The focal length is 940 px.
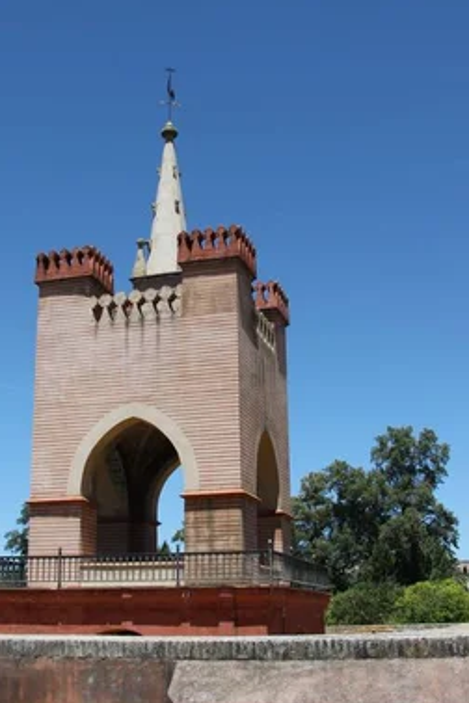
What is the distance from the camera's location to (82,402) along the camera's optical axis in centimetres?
1759

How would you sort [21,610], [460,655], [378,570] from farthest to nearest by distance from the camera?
1. [378,570]
2. [21,610]
3. [460,655]

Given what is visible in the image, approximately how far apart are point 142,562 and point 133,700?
9.73m

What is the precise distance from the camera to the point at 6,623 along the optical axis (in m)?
15.8

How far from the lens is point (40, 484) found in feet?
57.2

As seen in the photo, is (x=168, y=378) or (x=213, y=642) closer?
(x=213, y=642)

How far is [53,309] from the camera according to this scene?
18288 millimetres

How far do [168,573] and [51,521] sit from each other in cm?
244

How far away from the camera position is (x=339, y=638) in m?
5.82

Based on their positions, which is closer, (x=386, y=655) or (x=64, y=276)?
(x=386, y=655)

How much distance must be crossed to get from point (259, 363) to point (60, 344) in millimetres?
3887

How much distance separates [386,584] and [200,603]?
29724 mm

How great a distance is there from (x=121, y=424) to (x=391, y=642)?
11.9 m

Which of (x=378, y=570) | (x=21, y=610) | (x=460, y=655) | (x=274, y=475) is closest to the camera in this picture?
(x=460, y=655)

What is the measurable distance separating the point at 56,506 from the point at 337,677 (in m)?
12.1

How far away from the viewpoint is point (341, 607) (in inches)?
1440

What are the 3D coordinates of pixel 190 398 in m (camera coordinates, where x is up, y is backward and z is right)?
(-0.85, -16.87, -0.79)

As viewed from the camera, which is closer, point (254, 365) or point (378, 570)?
point (254, 365)

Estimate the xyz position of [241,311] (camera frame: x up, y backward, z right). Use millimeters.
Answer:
(730, -17288, 114)

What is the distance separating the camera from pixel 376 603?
37086mm

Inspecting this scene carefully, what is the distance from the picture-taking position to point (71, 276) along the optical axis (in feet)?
59.9

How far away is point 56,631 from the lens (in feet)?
50.6

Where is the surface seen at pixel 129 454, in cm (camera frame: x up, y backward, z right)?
(-230, -2096, -235)
